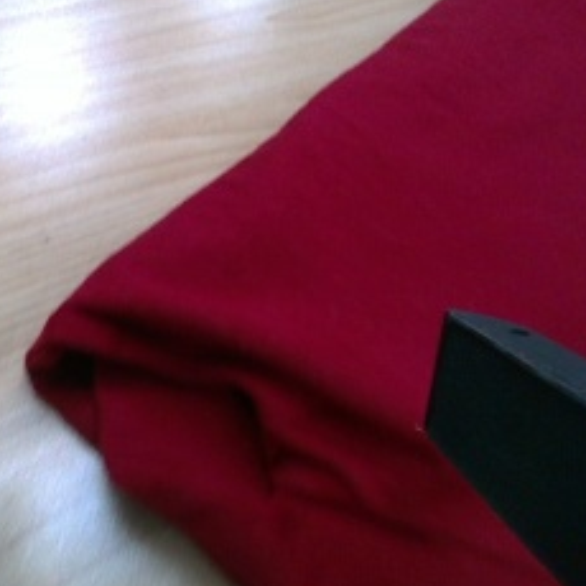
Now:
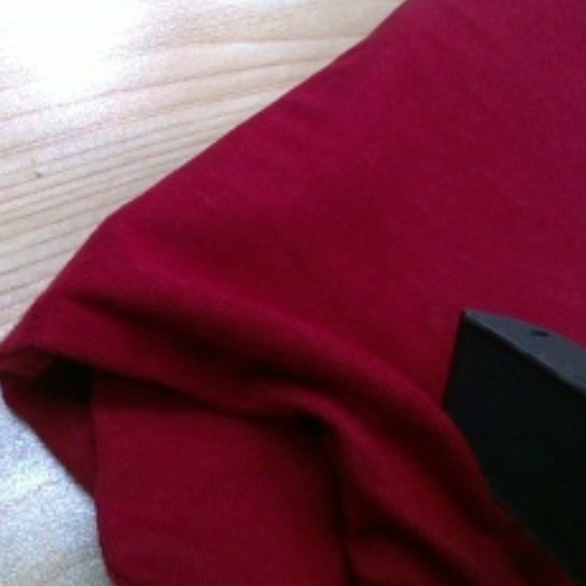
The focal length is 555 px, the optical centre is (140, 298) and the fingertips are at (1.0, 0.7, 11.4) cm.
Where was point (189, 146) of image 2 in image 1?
[155, 213]
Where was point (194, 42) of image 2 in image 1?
[156, 137]
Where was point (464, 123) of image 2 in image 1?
[346, 187]
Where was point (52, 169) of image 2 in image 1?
[57, 234]
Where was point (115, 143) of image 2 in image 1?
[102, 214]
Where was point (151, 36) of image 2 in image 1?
[125, 135]
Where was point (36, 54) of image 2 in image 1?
[40, 152]
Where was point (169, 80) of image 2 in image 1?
[138, 166]
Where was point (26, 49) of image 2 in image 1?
[32, 148]
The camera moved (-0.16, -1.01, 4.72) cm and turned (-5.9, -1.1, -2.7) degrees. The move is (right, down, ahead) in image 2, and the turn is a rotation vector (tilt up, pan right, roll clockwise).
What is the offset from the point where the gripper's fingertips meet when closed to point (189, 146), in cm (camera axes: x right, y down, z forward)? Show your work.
Same point in image 1: (155, 213)
Lens distortion: small
Corrected for the turn = (155, 213) rotated by (5.9, 1.1, 2.7) degrees = (172, 154)
Shift in x = 172 - 189 = -17 px
Pixels from centre = 172 - 140 = 32 px
Depth = (focal length * move right - pixels from centre * move ahead) / shift = (555 * (-0.16) - 32 * 4.72) / (-17) = (-88.8 - 151.04) / (-17) = -239.84 / (-17) = 14.1 cm
Right of the camera = (x - centre x) * depth / focal length = (189 - 140) * 14.1 / 555 = 1.2 cm
Down from the camera = (y - centre y) * depth / focal length = (146 - 298) * 14.1 / 555 = -3.9 cm
From the fingertips = (right, down, depth) - fingertips = (1.2, -3.9, 14.1) - (1.0, 0.7, 11.4) = (0.2, -4.6, 2.7) cm
Would the fingertips close on that exact spot? no
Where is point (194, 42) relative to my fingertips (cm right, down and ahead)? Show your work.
Same point in image 1: (156, 137)
Lens distortion: small
Corrected for the turn = (156, 137) rotated by (5.9, 1.1, 2.7) degrees = (177, 74)
Shift in y = 74 - 42 = 32 px
Pixels from centre = 74 - 298 = -224 px
Depth = (focal length * move down - pixels from centre * move ahead) / shift = (555 * (-1.01) - (-224) * 4.72) / 32 = (-560.55 - (-1057.28)) / 32 = 496.73 / 32 = 15.5 cm
Right of the camera = (x - centre x) * depth / focal length = (194 - 140) * 15.5 / 555 = 1.5 cm
Down from the camera = (y - centre y) * depth / focal length = (42 - 298) * 15.5 / 555 = -7.1 cm
From the fingertips = (right, down, depth) - fingertips = (1.5, -7.1, 15.5) - (1.0, 0.7, 11.4) = (0.5, -7.8, 4.1) cm
Would the fingertips close on that exact spot? no
